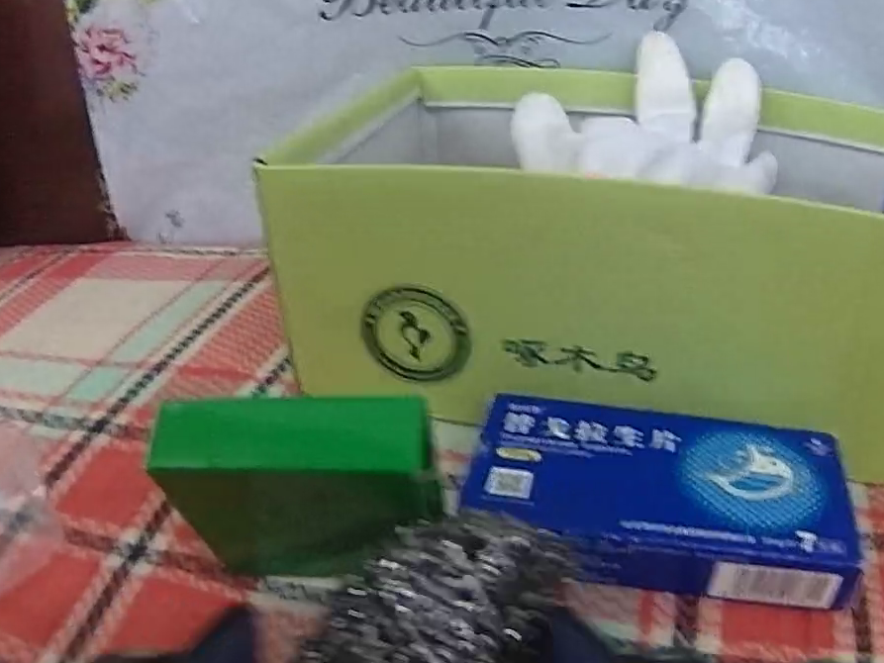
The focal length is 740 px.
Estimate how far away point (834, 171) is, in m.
0.273
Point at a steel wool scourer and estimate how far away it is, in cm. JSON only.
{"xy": [426, 641], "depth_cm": 13.6}
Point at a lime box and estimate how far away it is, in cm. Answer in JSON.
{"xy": [693, 315], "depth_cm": 18.9}
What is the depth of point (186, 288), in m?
0.348
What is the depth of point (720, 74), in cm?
26.3
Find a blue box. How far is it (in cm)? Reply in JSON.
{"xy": [663, 498], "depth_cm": 18.1}
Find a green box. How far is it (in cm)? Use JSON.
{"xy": [295, 483], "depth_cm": 15.3}
